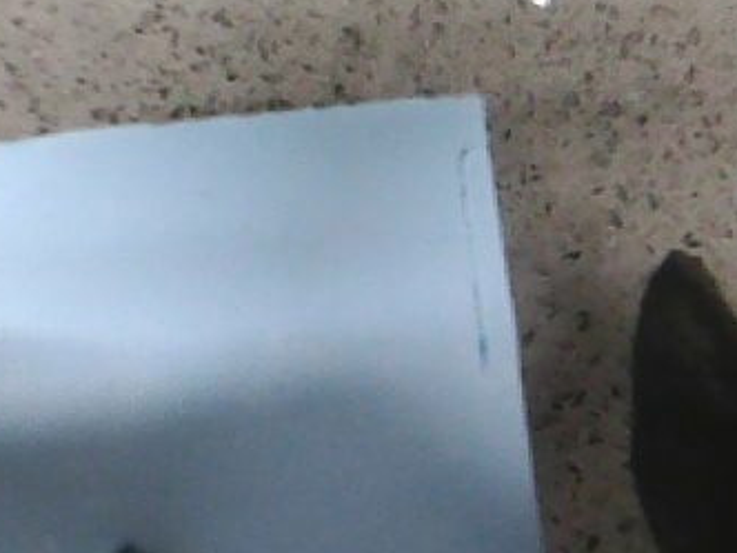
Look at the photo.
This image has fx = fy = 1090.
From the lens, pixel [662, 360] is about eleven centimetres away.
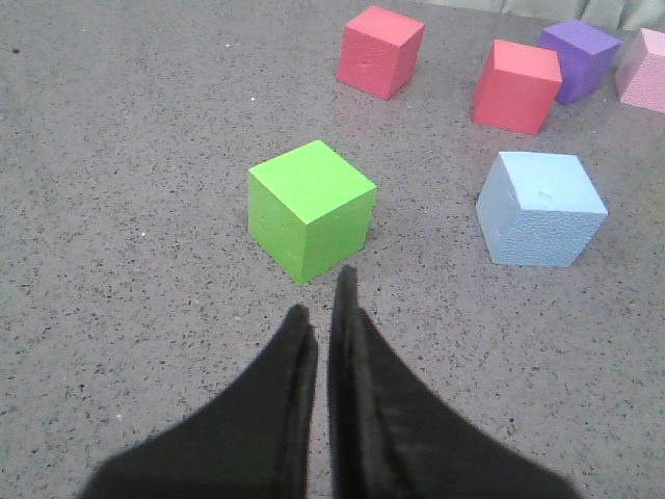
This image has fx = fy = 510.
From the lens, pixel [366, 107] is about fifty centimetres away.
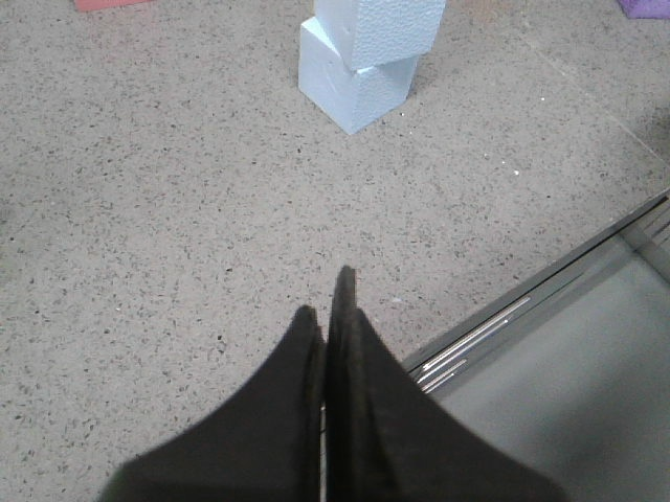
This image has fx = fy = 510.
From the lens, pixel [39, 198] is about thirty-two centimetres away.
